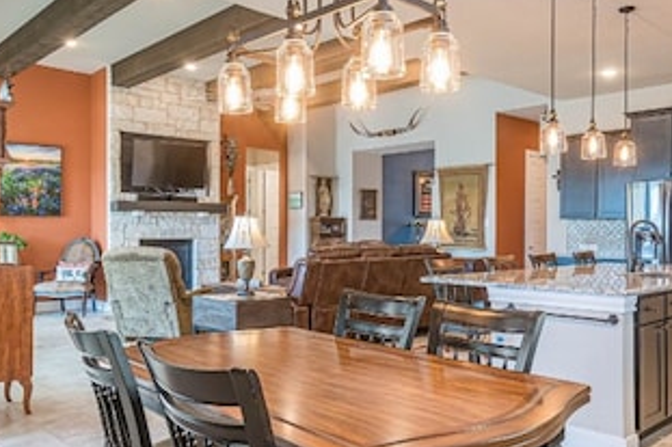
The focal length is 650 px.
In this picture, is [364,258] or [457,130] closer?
[364,258]

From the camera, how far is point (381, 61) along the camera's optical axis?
1968mm

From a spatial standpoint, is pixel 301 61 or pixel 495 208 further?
pixel 495 208

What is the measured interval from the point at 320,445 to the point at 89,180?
333 inches

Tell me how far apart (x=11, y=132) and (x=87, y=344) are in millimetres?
7535

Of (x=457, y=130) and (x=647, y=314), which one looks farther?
(x=457, y=130)

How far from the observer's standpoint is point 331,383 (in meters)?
1.85

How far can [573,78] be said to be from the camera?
7139 mm

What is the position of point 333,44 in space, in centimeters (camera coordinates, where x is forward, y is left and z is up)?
(709, 2, 195)

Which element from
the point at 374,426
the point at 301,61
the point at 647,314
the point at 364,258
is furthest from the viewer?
the point at 364,258

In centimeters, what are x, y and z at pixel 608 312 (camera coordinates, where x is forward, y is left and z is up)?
(324, -138, -45)

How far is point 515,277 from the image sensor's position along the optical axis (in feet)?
13.3

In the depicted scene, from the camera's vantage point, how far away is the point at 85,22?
230 inches

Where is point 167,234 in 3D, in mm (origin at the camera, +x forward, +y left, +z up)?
(8999, 2327, -156)

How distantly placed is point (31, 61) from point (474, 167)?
589 centimetres

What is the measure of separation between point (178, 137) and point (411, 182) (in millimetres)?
4429

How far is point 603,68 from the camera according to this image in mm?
6690

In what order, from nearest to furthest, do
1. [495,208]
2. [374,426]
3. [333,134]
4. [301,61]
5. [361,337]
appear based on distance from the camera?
[374,426]
[301,61]
[361,337]
[495,208]
[333,134]

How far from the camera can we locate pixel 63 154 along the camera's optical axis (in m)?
8.79

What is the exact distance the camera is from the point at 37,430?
3713mm

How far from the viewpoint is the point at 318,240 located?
11.3 metres

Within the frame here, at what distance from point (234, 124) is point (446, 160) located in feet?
11.4

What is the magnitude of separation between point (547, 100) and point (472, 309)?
22.7 feet
